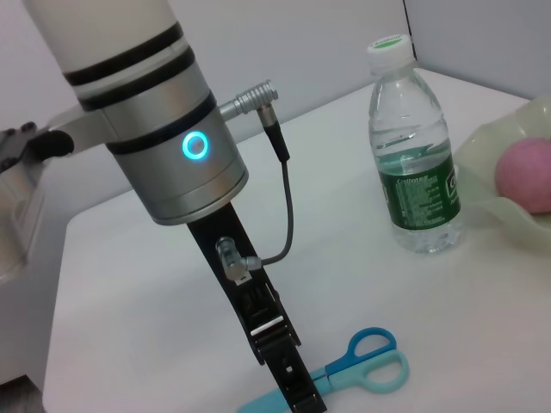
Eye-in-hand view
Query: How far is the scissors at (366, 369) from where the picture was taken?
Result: ~35.9 cm.
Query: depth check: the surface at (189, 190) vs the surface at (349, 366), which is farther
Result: The surface at (349, 366).
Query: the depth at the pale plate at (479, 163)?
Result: ~46.3 cm.
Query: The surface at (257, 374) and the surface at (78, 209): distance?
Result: ~50.0 cm.
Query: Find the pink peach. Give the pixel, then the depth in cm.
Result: (525, 172), 41.8 cm
